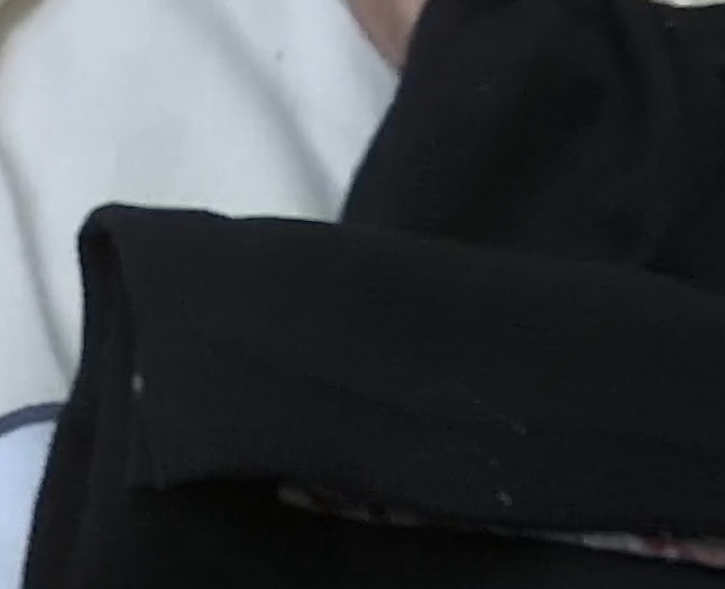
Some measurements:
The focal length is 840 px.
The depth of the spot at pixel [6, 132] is 7.3 in.
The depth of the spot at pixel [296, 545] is 5.6 in.
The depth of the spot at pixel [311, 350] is 5.1 in.
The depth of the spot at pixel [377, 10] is 10.2 in.
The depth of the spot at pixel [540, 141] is 8.0 in.
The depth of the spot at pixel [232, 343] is 4.9 in.
